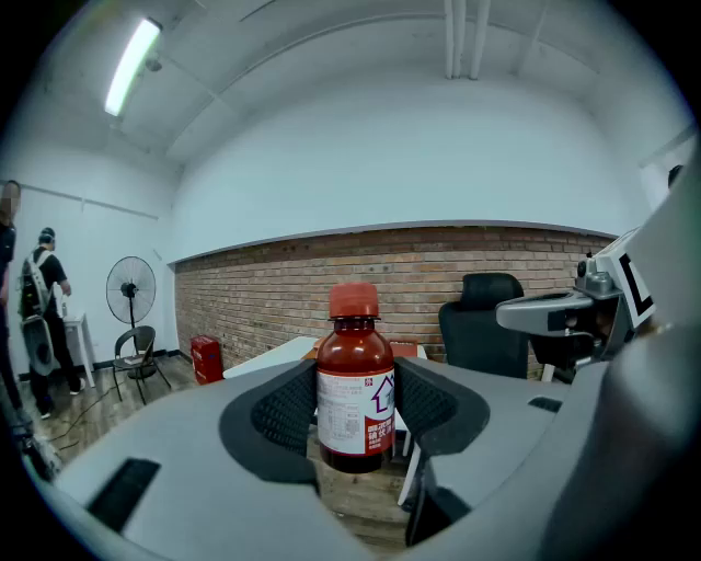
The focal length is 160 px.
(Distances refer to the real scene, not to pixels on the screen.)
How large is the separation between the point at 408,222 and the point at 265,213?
0.917 m

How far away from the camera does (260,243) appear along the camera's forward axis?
106.9 centimetres

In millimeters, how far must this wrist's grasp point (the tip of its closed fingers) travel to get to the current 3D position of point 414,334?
880

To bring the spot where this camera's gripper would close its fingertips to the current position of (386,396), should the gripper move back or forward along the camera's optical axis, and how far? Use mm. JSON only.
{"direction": "back", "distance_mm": 33}

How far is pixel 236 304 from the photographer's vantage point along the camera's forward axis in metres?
1.269

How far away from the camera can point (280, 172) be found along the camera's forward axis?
984 millimetres

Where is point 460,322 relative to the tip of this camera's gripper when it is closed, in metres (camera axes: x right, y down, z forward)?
(0.474, 0.135, 0.536)

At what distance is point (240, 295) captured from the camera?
125.4cm

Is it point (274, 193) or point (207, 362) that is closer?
point (274, 193)

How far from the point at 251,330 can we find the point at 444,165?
1.735 meters

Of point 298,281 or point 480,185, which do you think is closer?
point 480,185

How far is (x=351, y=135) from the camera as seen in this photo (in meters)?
0.842

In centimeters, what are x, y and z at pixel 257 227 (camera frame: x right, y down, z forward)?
(-65.1, -36.8, 103.0)

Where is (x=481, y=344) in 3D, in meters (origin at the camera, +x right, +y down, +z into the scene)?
(0.588, 0.293, 0.612)

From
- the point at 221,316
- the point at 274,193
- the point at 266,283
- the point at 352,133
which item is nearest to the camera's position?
the point at 352,133

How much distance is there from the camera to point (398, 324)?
905 mm

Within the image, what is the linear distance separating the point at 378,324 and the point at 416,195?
0.733m

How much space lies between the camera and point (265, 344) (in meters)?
1.165

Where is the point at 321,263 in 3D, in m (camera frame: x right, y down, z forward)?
(-0.195, -0.107, 1.045)

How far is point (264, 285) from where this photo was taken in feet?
3.857

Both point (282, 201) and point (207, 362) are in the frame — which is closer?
point (282, 201)

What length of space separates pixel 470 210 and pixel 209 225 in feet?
6.522

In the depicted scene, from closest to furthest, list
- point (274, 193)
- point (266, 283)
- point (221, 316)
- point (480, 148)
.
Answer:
point (480, 148) < point (274, 193) < point (266, 283) < point (221, 316)

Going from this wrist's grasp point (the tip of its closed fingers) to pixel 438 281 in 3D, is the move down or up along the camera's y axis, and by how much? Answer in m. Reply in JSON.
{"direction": "up", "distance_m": 0.049}

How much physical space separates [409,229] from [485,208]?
42.4 cm

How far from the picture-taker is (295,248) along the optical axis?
1.104 meters

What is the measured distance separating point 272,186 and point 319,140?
17.73 inches
